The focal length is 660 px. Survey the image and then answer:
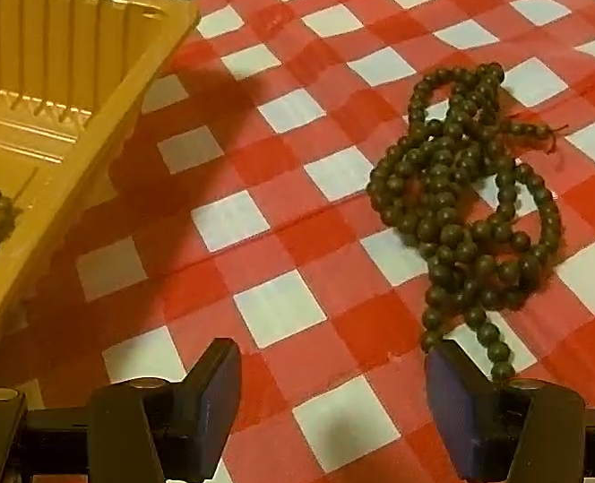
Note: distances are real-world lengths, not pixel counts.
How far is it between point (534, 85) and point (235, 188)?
0.154 m

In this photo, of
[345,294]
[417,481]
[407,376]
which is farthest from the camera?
[345,294]

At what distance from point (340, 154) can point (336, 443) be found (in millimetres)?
141

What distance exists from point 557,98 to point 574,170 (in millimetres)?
52

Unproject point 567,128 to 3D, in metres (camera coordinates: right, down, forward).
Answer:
(0.124, -0.051, 0.288)

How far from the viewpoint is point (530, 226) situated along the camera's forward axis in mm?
254

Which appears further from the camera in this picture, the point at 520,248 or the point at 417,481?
the point at 520,248

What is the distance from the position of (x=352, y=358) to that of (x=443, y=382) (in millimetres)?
114

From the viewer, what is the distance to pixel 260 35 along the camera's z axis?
38.1cm

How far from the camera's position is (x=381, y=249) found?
0.860 ft

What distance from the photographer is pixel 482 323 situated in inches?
8.97

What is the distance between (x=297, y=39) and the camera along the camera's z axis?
0.369 metres

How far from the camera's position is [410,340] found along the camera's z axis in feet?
0.764

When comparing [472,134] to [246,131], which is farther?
[246,131]

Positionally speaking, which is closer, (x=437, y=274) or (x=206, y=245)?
(x=437, y=274)

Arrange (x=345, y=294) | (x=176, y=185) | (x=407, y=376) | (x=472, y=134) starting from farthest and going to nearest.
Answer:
1. (x=176, y=185)
2. (x=472, y=134)
3. (x=345, y=294)
4. (x=407, y=376)

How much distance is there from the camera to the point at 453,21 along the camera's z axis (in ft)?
1.182

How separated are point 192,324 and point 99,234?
0.231 ft

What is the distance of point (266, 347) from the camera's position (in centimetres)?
23.9

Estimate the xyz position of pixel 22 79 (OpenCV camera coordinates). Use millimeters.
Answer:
(-153, -87, 341)

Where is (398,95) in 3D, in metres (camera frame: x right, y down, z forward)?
(0.049, -0.072, 0.323)

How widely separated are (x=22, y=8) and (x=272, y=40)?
143 mm

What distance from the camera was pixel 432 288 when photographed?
23.9cm
